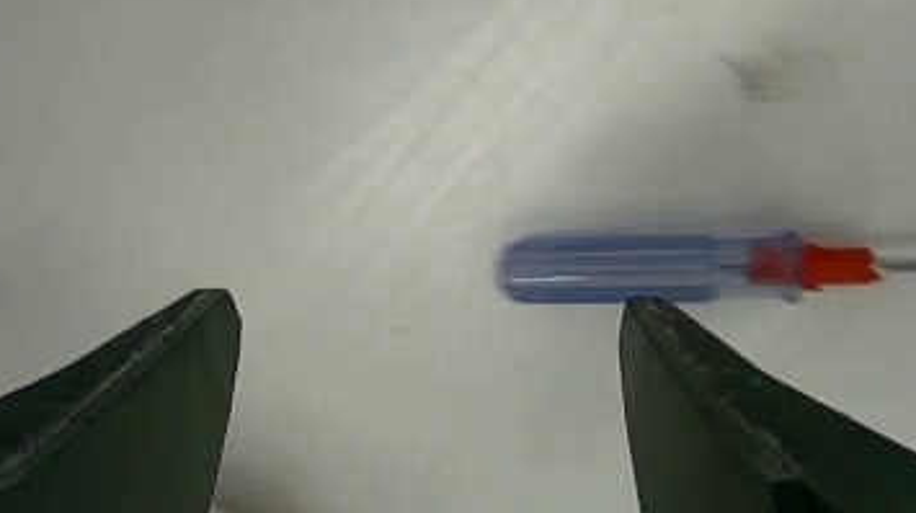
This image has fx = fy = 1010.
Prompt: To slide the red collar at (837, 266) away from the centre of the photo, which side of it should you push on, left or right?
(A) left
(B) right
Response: (A)

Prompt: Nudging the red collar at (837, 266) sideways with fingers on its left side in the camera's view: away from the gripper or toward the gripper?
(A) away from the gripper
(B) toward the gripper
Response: (A)

